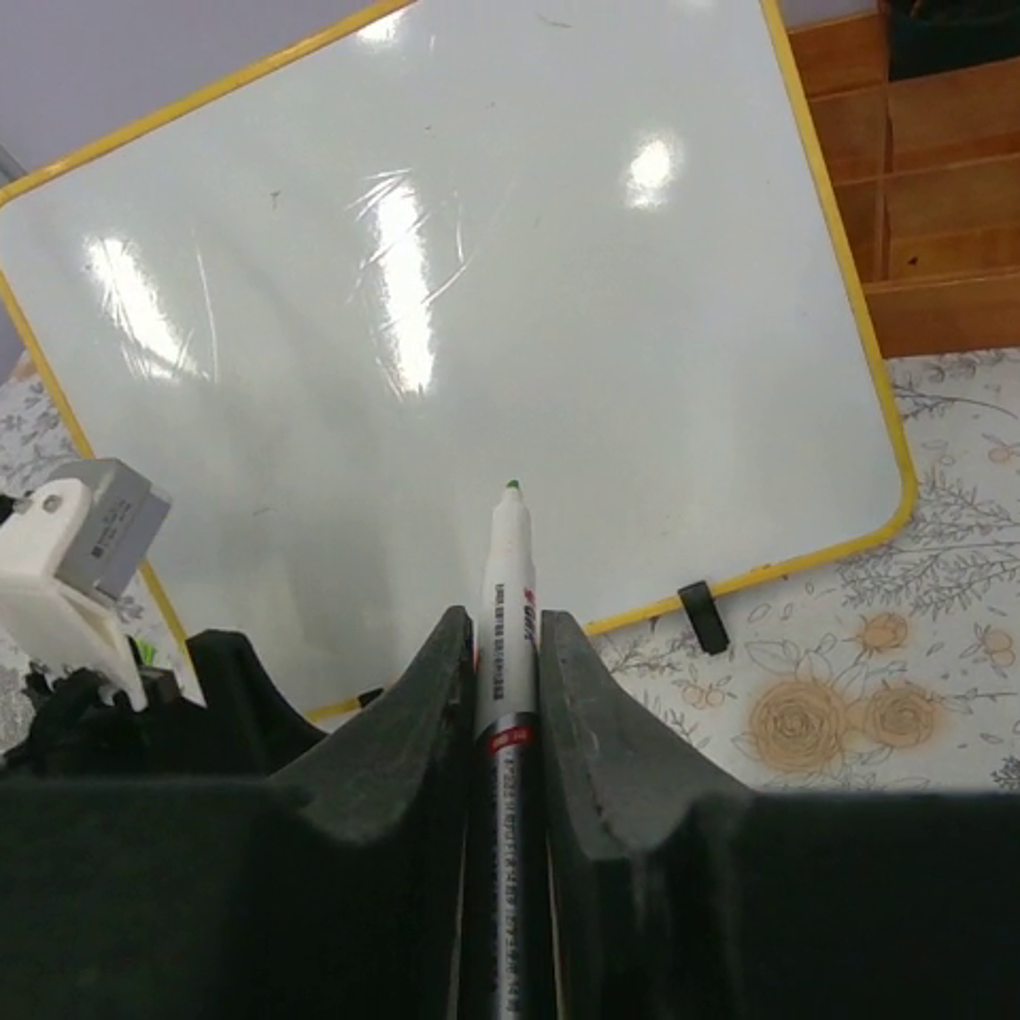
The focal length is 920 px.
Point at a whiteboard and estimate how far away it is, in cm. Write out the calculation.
Position in the image: (449, 266)
Opposite edges: (82, 443), (836, 213)
Span in the image = sqrt((836 - 82)^2 + (443 - 213)^2) = 788 px
True span: about 35.2 cm
Distance = focal length * true span / span in the image = 920 * 35.2 / 788 = 41.1 cm
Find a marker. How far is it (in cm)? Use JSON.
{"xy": [504, 978], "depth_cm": 8.8}
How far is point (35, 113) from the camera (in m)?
0.822
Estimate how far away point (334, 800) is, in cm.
7.5
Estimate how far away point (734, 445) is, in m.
0.389
